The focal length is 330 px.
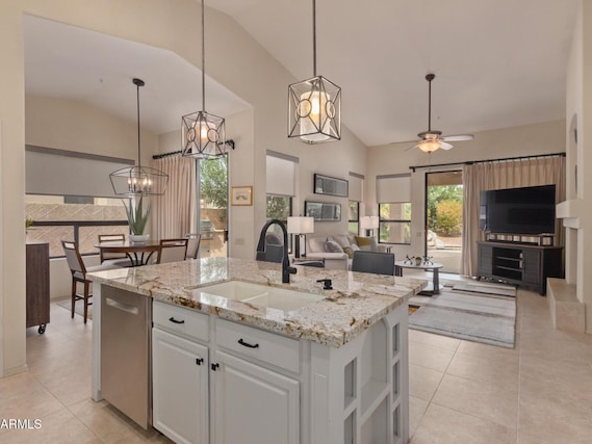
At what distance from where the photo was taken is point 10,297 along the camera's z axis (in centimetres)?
272

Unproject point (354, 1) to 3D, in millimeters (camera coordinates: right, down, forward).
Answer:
(717, -2704, 4025)

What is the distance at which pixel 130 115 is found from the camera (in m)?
5.65

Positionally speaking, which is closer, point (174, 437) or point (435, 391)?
point (174, 437)

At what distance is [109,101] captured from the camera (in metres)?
5.16

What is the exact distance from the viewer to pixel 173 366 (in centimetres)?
174

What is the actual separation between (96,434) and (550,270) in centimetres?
643

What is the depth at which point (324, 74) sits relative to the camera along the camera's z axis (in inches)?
219

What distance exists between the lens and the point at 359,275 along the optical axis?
222 cm

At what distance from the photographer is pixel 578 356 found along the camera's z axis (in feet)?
9.71

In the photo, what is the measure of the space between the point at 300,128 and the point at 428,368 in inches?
90.1

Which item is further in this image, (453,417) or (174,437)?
(453,417)

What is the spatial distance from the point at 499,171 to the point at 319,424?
6.90 metres

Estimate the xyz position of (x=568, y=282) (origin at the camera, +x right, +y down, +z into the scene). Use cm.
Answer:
(372, 82, 443)

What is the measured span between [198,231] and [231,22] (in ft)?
10.8

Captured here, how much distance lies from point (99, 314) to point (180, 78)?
3.35 m

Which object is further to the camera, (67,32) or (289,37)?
(289,37)

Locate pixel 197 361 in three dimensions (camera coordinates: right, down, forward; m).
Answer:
(-0.48, 0.68, 1.61)

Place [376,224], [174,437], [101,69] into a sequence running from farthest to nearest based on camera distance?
[376,224] > [101,69] > [174,437]

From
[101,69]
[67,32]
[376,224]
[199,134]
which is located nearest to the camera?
[199,134]

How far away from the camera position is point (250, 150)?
5.01 metres

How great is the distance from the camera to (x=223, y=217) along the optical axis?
5.56m

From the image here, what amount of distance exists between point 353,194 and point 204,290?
20.9ft
